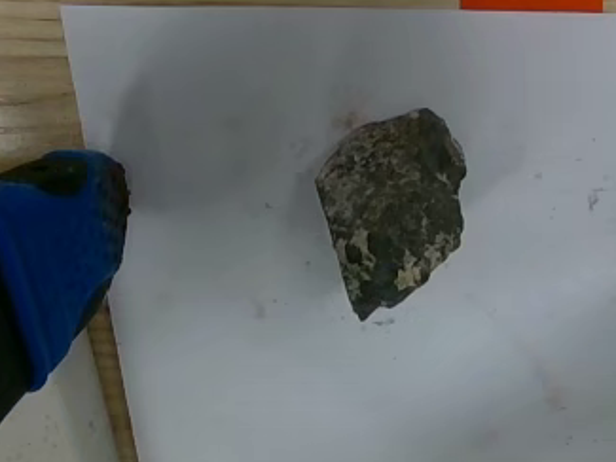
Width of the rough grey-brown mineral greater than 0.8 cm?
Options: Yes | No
Yes
